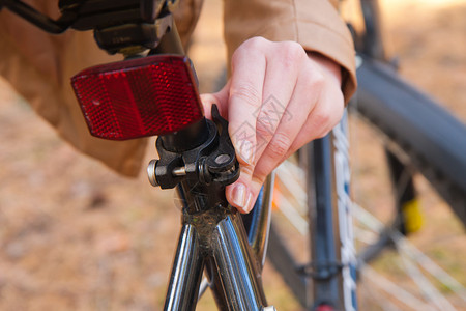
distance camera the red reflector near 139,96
51.1 centimetres.

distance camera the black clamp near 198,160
55.6 centimetres.

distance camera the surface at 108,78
50.8 centimetres.

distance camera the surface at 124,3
50.7 centimetres.

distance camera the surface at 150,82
50.6 centimetres.

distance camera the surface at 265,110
59.9 centimetres.

